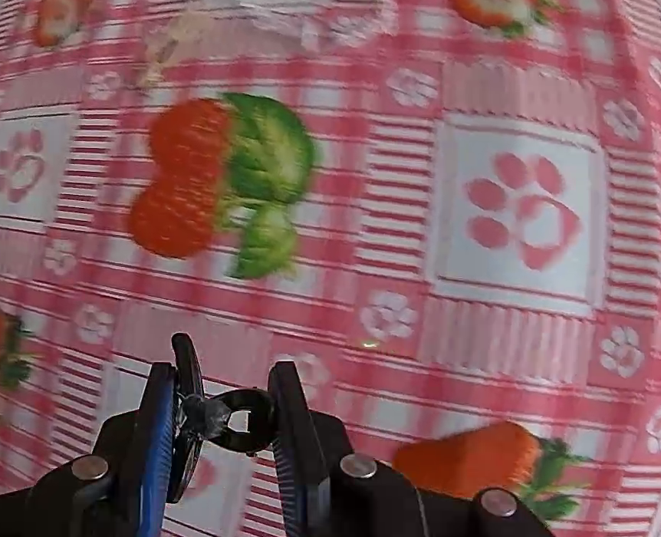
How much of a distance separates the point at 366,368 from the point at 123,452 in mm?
112

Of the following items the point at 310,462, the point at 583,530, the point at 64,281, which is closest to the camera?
the point at 310,462

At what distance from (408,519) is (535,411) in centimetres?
11.8

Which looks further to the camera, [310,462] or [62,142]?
[62,142]

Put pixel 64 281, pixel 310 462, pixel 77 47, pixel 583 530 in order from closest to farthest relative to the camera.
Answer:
pixel 310 462, pixel 583 530, pixel 64 281, pixel 77 47

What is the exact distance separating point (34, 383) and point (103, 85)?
161 millimetres

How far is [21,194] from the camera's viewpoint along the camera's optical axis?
213 mm

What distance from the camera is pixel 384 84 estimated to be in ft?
0.619

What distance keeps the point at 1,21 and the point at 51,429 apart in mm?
287

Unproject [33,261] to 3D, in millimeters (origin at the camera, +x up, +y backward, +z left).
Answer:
(3, -205, 149)

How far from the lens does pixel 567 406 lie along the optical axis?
0.521 feet

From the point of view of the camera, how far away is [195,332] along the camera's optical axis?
0.611 feet

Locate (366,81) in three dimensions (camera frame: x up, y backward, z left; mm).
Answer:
(78, -190, -18)

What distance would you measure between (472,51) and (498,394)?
0.139 meters

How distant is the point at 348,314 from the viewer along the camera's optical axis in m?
0.178

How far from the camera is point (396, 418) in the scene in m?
0.169

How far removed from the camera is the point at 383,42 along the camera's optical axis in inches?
7.55

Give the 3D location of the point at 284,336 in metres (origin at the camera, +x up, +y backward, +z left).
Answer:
(-0.026, -0.180, 0.018)

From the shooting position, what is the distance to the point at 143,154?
0.667 feet

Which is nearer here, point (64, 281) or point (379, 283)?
point (379, 283)

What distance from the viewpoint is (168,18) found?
0.214m

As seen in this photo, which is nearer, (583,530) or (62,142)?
(583,530)
